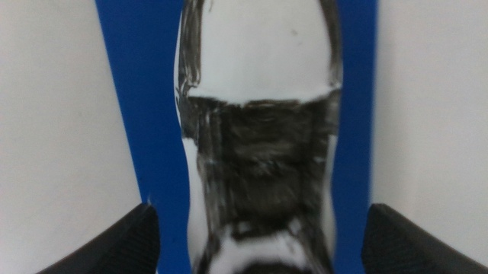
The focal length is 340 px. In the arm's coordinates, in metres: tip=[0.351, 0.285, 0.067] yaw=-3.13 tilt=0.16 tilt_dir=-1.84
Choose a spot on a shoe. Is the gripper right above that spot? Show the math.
Shoe: at (259, 90)
Spot straight below the gripper: (263, 228)
Error right in the picture ≈ -0.003 m
Error up in the picture ≈ 0.048 m
Picture right, in the arm's axes = (cos(yaw), sin(yaw)) = (cos(-3.13), sin(-3.13)) = (-1.000, -0.012)
Picture up, in the arm's axes = (-sin(yaw), cos(yaw)) = (0.012, -1.000)
Move = error right * picture right + error up * picture up = -0.003 * (-1.000, -0.012) + 0.048 * (0.012, -1.000) = (0.004, -0.048) m
Goal = tip + move = (0.351, 0.285) + (0.004, -0.048) = (0.355, 0.237) m
Length of the move = sqrt(0.004^2 + (-0.048)^2) = 0.048 m
Lined up (within 0.02 m)? 0.048 >= 0.02, so no
